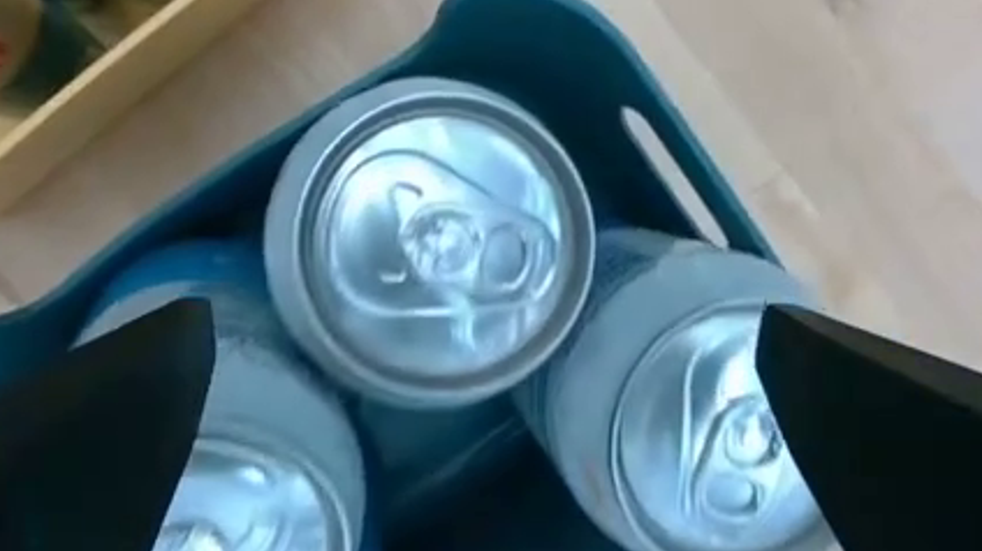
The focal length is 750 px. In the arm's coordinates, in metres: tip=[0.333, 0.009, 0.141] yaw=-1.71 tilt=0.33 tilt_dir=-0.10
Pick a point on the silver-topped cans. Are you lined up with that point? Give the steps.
Silver-topped cans: pixel (431, 244)
Where the gripper would land: (473, 294)
Gap right in the picture ≈ -0.007 m
Gap up in the picture ≈ 0.009 m
Picture right, in the arm's axes = (cos(yaw), sin(yaw)) = (cos(-1.71), sin(-1.71)) = (-0.139, -0.990)
Picture up, in the arm's axes = (-sin(yaw), cos(yaw)) = (0.990, -0.139)
Move = gap right · picture right + gap up · picture up = -0.007 · (-0.139, -0.990) + 0.009 · (0.990, -0.139) = (0.010, 0.006) m
Goal = tip + move = (0.333, 0.009) + (0.010, 0.006) = (0.343, 0.015) m
Length of the move = √(0.010² + 0.006²) = 0.012 m
Lined up (within 0.02 m)? 0.012 < 0.02, so yes
